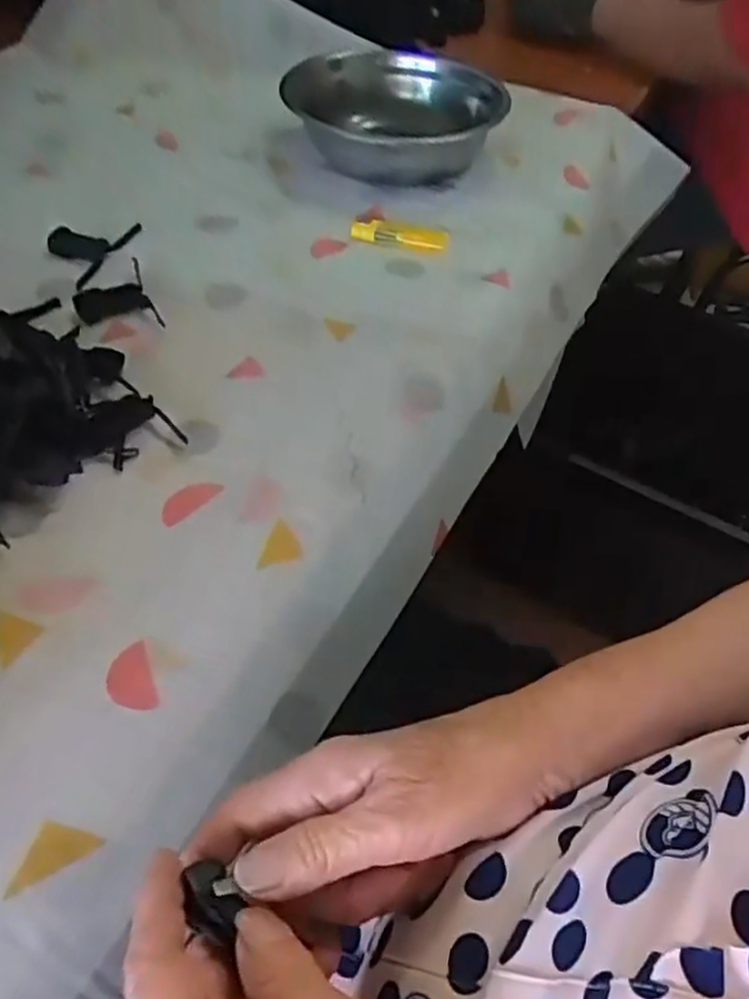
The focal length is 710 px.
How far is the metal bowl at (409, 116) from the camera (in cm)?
69.5
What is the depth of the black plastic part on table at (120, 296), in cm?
51.1
